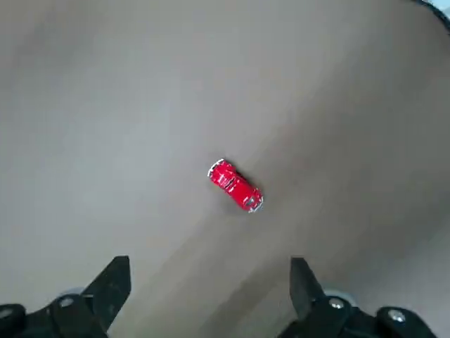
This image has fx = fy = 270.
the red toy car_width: 40mm.
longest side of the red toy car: 120mm.
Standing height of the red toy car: 30mm.
